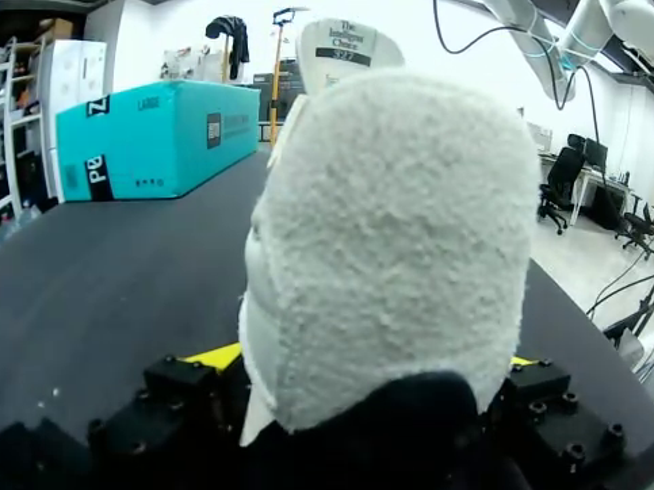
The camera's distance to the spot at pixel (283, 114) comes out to 97.9 inches.
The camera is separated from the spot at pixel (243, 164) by 21.0 inches.
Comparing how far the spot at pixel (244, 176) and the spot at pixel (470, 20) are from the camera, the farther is the spot at pixel (470, 20).
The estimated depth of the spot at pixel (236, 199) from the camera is 13.3 inches.
